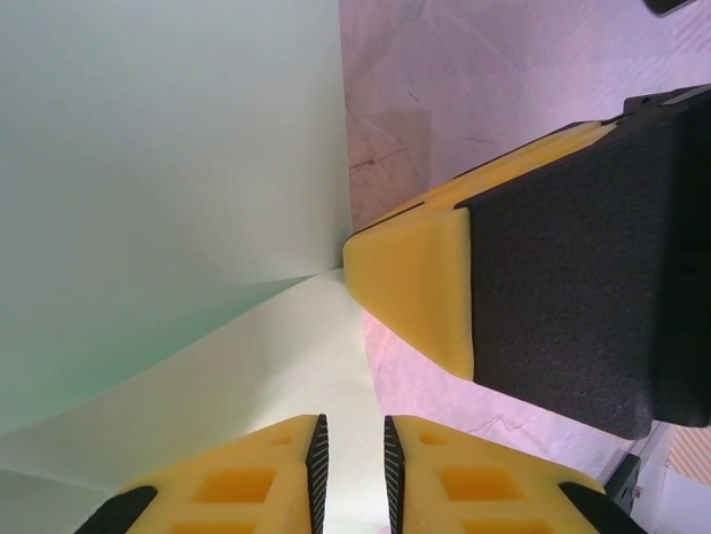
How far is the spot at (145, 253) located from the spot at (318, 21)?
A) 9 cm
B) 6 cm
B
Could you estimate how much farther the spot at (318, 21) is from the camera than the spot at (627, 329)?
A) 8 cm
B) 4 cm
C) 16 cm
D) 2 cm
D
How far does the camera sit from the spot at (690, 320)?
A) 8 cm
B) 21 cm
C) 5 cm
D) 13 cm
A
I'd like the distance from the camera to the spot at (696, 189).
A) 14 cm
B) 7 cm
B
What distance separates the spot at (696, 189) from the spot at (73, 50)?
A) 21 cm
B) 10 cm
B
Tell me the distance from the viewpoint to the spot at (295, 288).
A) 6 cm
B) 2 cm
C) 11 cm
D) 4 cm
C
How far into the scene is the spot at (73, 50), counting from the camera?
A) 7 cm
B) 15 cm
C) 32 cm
A
